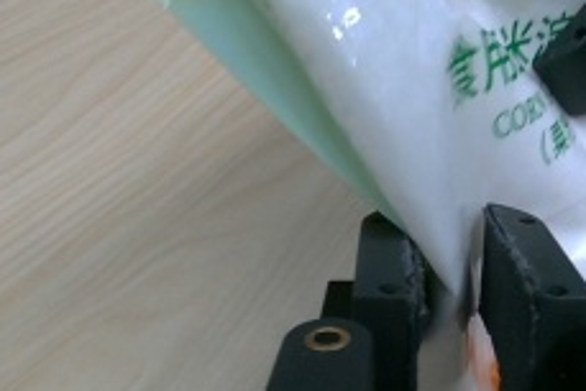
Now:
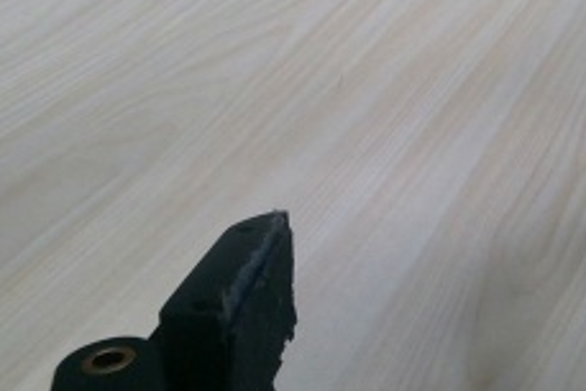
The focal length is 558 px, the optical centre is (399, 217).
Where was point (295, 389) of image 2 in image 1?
out of view
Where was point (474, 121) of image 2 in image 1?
hidden
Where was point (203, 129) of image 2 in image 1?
[247, 301]
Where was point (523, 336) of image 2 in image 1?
out of view
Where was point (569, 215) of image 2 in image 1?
out of view
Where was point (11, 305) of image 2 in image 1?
out of view
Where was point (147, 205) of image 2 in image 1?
out of view
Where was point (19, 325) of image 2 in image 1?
out of view
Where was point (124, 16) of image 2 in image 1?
[148, 109]
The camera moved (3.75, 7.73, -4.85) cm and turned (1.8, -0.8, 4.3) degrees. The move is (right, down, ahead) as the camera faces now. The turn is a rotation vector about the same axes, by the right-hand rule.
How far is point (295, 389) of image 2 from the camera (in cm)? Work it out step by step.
In image 1: out of view, so can't triangulate
Estimated depth ≈ 16.4 cm
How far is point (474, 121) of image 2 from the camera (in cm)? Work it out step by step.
In image 1: hidden, so can't triangulate
Estimated depth ≈ 24.7 cm
